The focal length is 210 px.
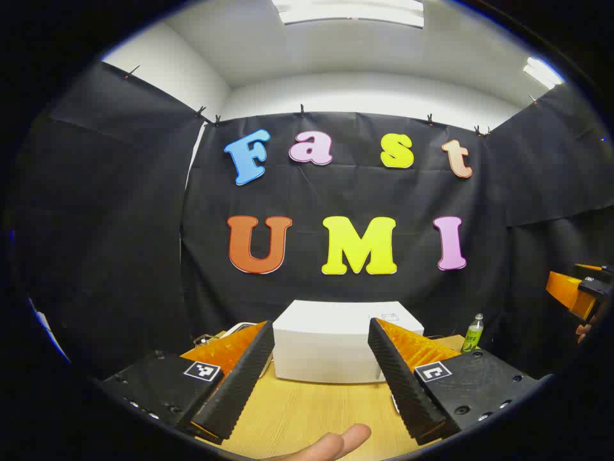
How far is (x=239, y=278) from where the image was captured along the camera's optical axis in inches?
34.18

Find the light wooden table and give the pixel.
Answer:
(308, 416)

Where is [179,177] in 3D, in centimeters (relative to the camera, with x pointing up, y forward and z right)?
(30.2, 86.0, -65.3)

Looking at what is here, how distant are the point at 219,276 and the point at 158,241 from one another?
349 mm

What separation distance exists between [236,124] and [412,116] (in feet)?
3.57

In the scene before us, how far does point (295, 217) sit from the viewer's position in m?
0.93

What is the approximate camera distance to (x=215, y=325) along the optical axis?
2.766 feet

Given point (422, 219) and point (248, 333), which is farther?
point (422, 219)

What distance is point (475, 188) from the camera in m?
0.81

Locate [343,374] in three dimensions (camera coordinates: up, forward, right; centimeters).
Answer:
(-44.8, 42.4, 8.8)

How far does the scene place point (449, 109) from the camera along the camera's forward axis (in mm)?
959

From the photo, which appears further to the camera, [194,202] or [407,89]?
[407,89]

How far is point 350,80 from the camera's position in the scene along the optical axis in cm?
127.8

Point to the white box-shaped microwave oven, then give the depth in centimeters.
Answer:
[330,342], 42.5 centimeters

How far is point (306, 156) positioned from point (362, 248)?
1.891 feet

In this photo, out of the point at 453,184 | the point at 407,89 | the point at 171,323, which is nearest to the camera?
the point at 171,323

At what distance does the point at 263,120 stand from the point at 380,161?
71.8 centimetres

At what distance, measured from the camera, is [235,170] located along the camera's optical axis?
38.53 inches

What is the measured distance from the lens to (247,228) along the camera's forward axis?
0.91 metres
